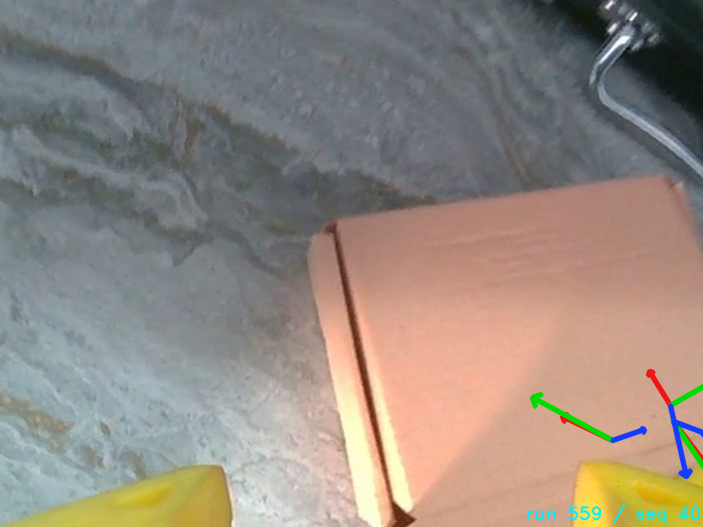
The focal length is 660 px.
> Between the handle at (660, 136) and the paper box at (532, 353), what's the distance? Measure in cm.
17.4
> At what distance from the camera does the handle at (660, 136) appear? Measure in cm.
33.0
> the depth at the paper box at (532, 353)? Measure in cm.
22.3
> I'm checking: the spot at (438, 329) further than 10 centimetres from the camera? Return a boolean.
True
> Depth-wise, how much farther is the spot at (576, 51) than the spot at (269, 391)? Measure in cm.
9.2
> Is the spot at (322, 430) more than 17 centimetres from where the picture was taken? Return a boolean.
True
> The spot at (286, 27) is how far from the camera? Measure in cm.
29.2
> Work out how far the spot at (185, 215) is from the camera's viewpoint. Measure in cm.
25.6
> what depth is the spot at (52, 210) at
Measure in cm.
24.3
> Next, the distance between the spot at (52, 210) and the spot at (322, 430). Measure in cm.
12.7
